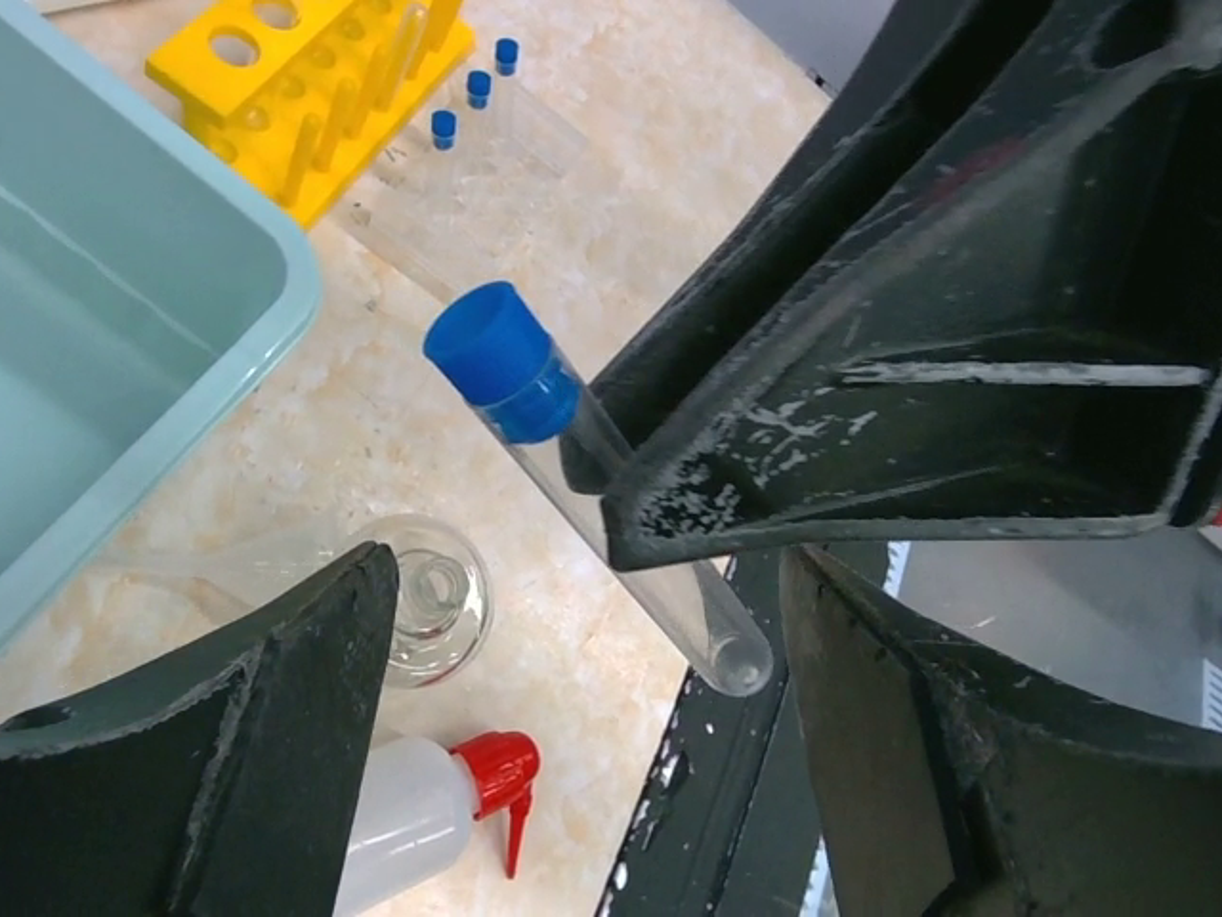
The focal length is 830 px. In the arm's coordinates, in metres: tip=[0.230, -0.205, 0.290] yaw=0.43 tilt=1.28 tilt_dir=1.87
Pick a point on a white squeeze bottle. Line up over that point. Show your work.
White squeeze bottle: pixel (432, 788)
Going straight down, the gripper lands at: (584, 565)
Gap right in the picture ≈ 0.031 m (as if seen from straight overhead; perspective puts the point's pixel left of the landing spot)
Gap up in the picture ≈ -0.037 m
Picture right, in the arm's axes = (cos(yaw), sin(yaw)) = (cos(0.43), sin(0.43)) = (0.909, 0.417)
Picture up, in the arm's axes = (-sin(yaw), cos(yaw)) = (-0.417, 0.909)
Move = gap right * picture right + gap up * picture up = 0.031 * (0.909, 0.417) + (-0.037) * (-0.417, 0.909) = (0.044, -0.021) m
Target = tip + move = (0.230, -0.205) + (0.044, -0.021) = (0.274, -0.226) m
Distance to move = sqrt(0.044^2 + (-0.021)^2) = 0.049 m
Lined up to begin with (within 0.02 m)? 0.049 >= 0.02, so no
